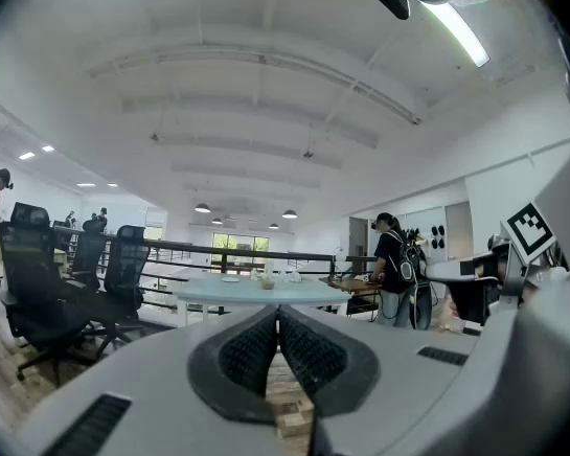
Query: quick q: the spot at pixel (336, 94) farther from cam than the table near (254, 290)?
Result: Yes
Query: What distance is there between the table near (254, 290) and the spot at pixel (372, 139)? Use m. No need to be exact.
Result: Somewhere around 3.93 m.
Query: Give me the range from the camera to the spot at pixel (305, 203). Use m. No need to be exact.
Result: Maybe 6.55 m.
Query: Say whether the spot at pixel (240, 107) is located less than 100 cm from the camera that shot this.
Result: No
